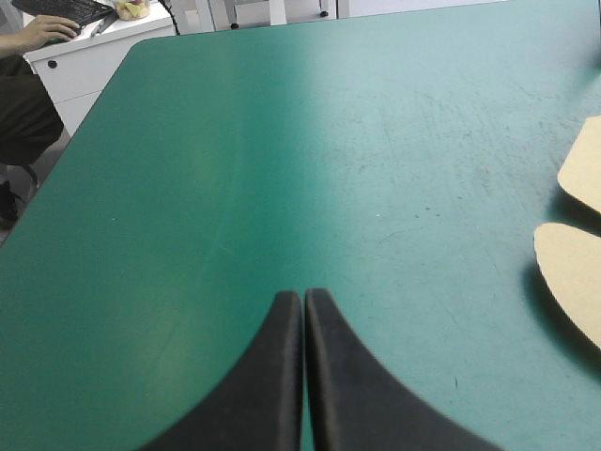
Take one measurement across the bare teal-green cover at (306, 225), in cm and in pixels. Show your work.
Real size ≈ 42.3 cm
Opposite edges: (19, 225), (534, 225)
Size in pixels = 534 − 19 = 515 px
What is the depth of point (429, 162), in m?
0.416
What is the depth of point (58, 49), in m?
1.211
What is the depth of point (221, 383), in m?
0.077
